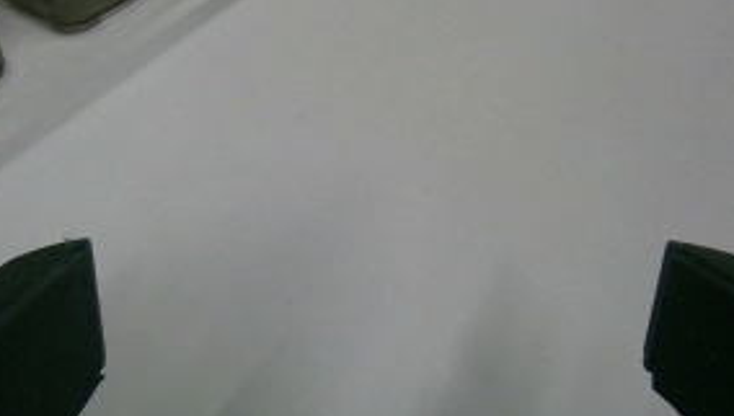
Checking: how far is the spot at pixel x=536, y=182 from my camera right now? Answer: The spot at pixel x=536, y=182 sits about 0.185 m away.
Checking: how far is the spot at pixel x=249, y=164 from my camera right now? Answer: The spot at pixel x=249, y=164 sits about 0.171 m away.
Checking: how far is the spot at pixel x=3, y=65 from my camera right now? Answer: The spot at pixel x=3, y=65 sits about 0.180 m away.
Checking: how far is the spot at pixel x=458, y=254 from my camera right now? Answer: The spot at pixel x=458, y=254 sits about 0.161 m away.
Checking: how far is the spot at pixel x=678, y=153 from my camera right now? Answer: The spot at pixel x=678, y=153 sits about 0.204 m away.
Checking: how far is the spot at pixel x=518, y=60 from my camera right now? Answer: The spot at pixel x=518, y=60 sits about 0.227 m away.
